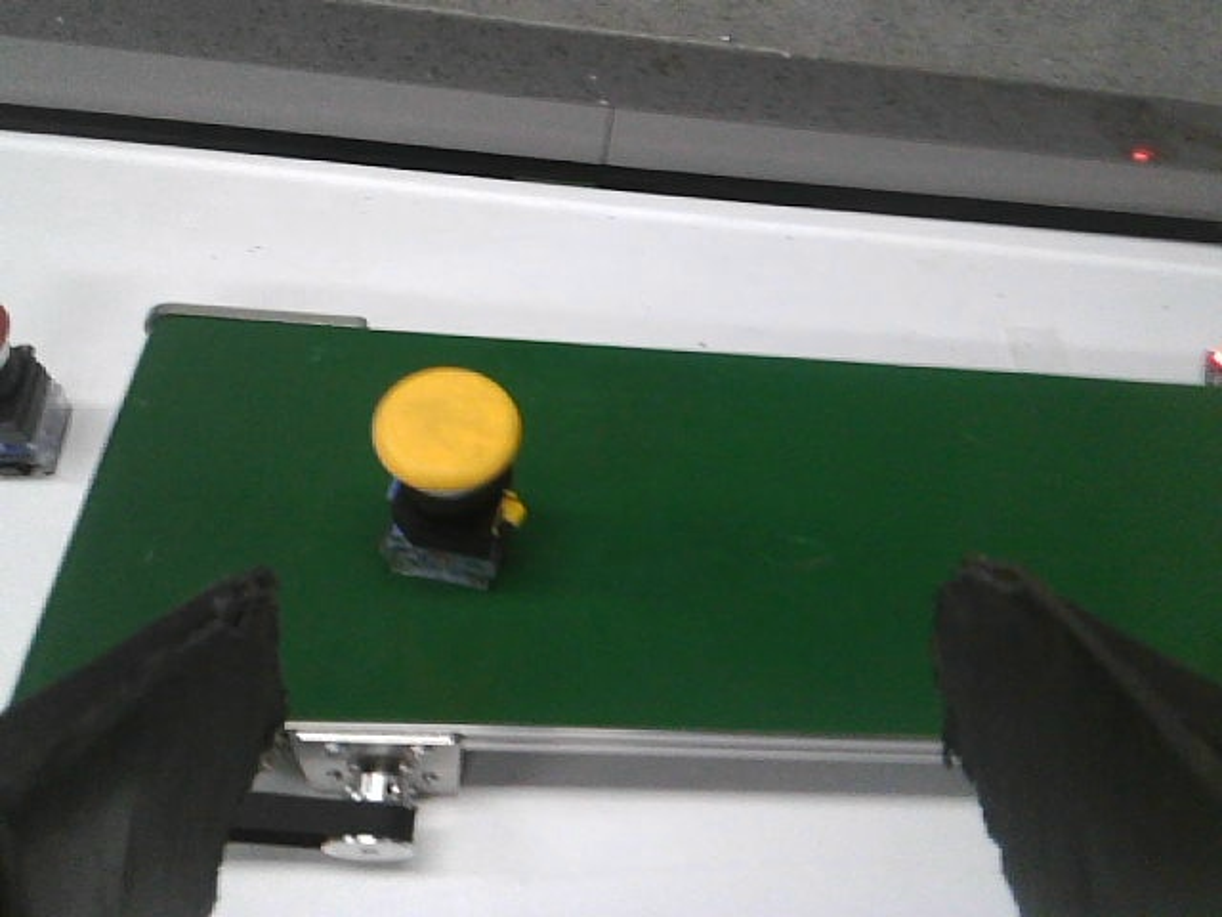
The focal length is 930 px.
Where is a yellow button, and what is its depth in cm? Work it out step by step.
Location: (447, 425)
Endpoints: (373, 429), (522, 429)
Span in pixels = 522 - 373 = 149 px
Physical span ≈ 3.8 cm
Depth = focal length * physical span / span in pixels = 930 * 3.8 / 149 = 23.7 cm
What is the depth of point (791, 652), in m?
0.297
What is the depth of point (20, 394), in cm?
35.2
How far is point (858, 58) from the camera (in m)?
0.432
